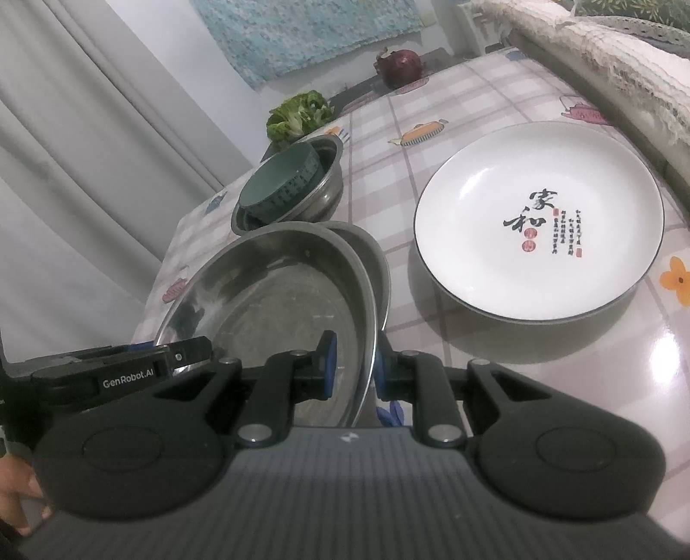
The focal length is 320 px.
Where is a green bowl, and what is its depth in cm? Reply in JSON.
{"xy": [286, 175], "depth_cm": 36.8}
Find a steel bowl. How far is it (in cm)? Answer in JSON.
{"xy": [286, 282], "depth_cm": 20.8}
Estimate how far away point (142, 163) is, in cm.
143.2
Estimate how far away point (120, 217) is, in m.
1.253
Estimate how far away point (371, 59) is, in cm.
176.9
